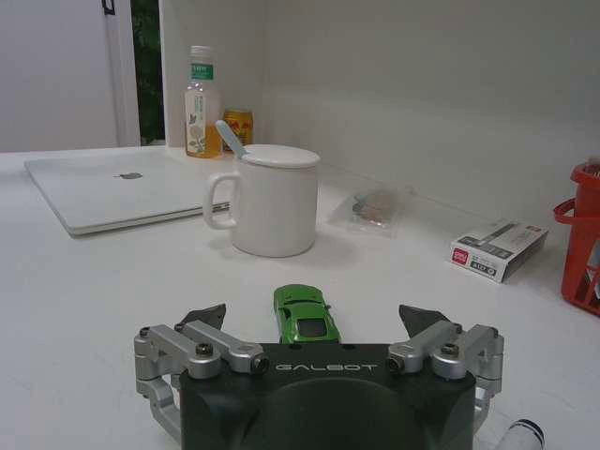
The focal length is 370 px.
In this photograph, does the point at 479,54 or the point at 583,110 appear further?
the point at 479,54

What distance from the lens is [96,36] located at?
6.265 feet

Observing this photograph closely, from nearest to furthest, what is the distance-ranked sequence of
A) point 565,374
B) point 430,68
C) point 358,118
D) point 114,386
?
point 114,386
point 565,374
point 430,68
point 358,118

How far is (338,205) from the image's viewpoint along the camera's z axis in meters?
0.50

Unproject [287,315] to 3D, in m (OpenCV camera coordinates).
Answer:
(-0.006, 0.060, 0.251)

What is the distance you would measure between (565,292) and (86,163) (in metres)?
0.66

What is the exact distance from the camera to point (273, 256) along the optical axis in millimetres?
363

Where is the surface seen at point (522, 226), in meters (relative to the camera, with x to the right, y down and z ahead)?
(0.276, -0.002, 0.443)

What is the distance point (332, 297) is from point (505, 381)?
0.13 metres

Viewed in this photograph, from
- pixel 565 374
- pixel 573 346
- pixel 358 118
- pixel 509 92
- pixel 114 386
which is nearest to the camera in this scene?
pixel 114 386

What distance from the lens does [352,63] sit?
2.196 ft

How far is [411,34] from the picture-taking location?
56.8cm

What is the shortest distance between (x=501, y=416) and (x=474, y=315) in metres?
0.10

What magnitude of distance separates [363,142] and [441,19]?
0.755 feet

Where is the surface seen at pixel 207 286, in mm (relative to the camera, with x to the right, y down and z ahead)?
(-74, 49, 308)

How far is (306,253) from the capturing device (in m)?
0.38

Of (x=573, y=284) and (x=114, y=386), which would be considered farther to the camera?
(x=573, y=284)

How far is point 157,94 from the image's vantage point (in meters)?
2.13

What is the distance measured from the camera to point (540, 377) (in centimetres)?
24.0

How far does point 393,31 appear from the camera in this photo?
1.942 feet

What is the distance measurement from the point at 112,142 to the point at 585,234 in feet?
7.14

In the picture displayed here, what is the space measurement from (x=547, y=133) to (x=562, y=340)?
291 mm

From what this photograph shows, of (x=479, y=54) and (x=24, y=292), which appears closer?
(x=24, y=292)
